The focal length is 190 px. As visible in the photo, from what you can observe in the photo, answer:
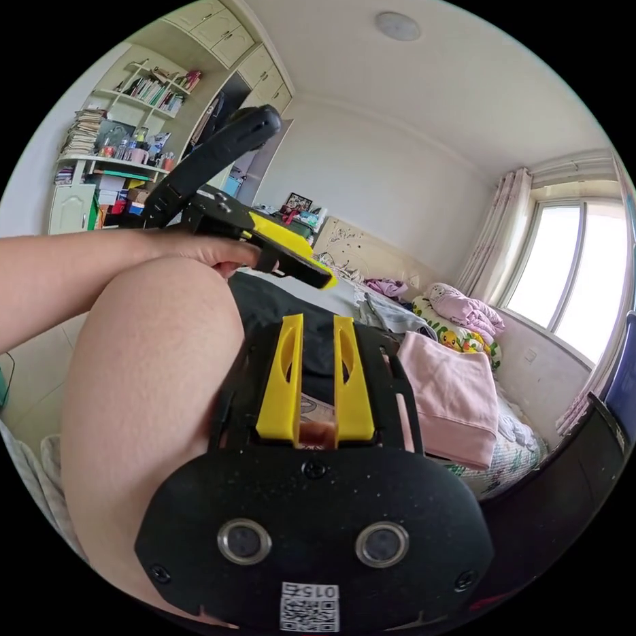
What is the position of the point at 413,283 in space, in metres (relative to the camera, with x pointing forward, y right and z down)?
(2.639, 1.436, -0.515)

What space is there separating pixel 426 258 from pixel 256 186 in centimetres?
282.1

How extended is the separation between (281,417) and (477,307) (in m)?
1.763

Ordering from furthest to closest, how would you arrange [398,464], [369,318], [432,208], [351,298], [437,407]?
[432,208], [351,298], [369,318], [437,407], [398,464]

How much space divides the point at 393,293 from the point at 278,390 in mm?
2500

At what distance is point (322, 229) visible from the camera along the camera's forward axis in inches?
102.33

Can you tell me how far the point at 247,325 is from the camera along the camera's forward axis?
0.409m

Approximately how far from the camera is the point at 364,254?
2.610 meters

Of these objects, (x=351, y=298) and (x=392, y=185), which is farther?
(x=392, y=185)

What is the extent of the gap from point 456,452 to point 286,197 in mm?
3207

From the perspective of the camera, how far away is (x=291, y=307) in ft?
1.987

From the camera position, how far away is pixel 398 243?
2.528m

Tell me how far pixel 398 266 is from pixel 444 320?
1393 mm

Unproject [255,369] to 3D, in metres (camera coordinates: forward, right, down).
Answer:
(0.080, -0.028, 0.022)

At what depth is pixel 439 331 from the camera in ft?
4.534

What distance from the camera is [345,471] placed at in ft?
0.138

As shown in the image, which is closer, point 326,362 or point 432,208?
point 326,362

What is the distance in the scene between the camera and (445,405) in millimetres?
362

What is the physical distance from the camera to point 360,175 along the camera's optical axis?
2306mm

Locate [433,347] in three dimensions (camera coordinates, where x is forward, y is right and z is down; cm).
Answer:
(56.1, 38.3, 9.7)

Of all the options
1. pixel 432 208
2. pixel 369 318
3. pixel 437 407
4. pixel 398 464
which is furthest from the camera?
pixel 432 208

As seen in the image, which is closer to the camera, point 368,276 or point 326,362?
point 326,362

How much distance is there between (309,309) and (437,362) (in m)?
0.439
